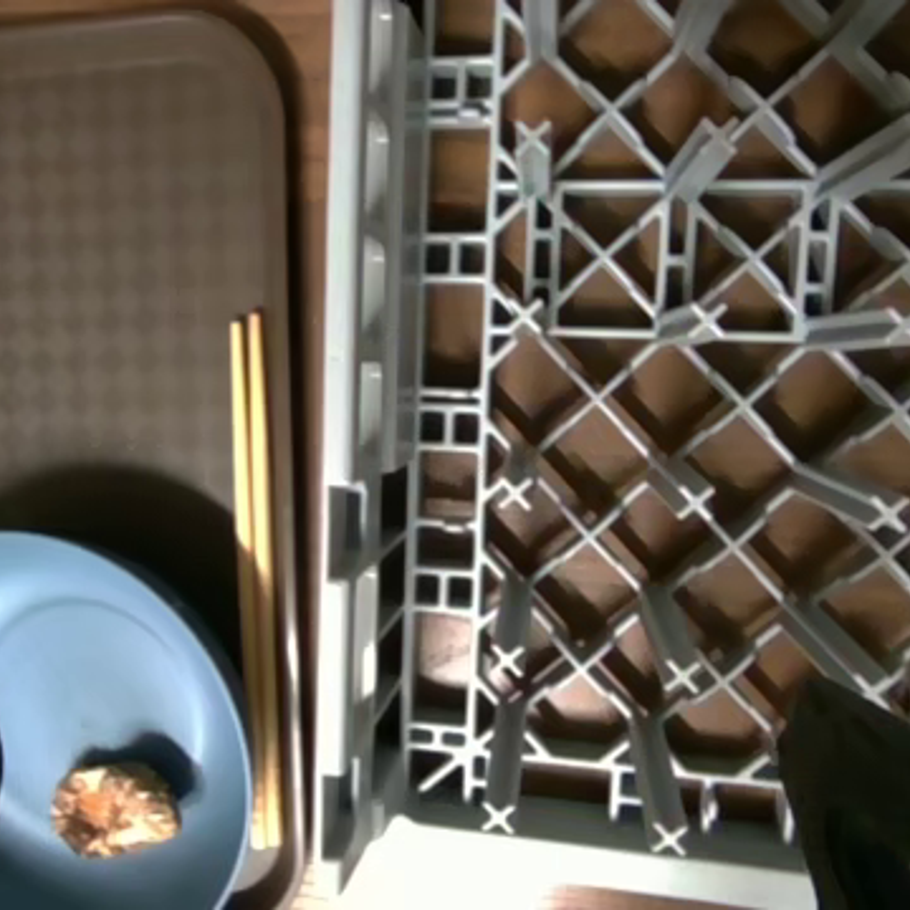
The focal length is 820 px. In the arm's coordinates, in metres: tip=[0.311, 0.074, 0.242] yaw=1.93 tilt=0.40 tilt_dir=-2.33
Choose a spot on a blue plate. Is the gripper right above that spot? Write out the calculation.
Blue plate: pixel (8, 610)
Spot straight below the gripper: (508, 495)
Error right in the picture ≈ -0.233 m
Error up in the picture ≈ -0.062 m
Picture right, in the arm's axes = (cos(yaw), sin(yaw)) = (cos(1.93), sin(1.93)) = (-0.352, 0.936)
Picture up, in the arm's axes = (-sin(yaw), cos(yaw)) = (-0.936, -0.352)
Move = error right · picture right + error up · picture up = -0.233 · (-0.352, 0.936) + (-0.062) · (-0.936, -0.352) = (0.140, -0.196) m
Goal = tip + move = (0.311, 0.074) + (0.140, -0.196) = (0.451, -0.122) m
Length of the move = √(0.140² + (-0.196)²) = 0.241 m
Lined up (within 0.02 m)? 0.241 ≥ 0.02, so no
